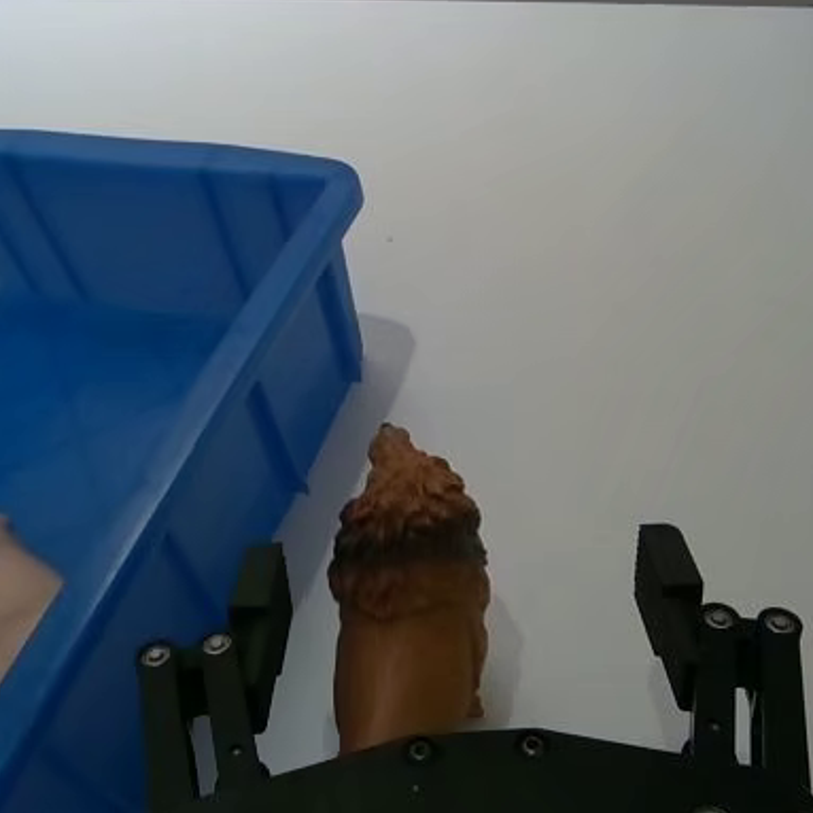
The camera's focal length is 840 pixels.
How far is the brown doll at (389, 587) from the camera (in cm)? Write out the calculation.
Actual size ~ 3.3 cm
Edge pixels: (332, 590), (489, 584)
Size in the image = sqrt((489 - 332)**2 + (590 - 584)**2) = 157 px
Depth = focal length * actual size / size in the image = 840 * 3.3 / 157 = 17.7 cm
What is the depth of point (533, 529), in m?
0.242
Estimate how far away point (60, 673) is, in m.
0.148
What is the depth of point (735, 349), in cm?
28.2
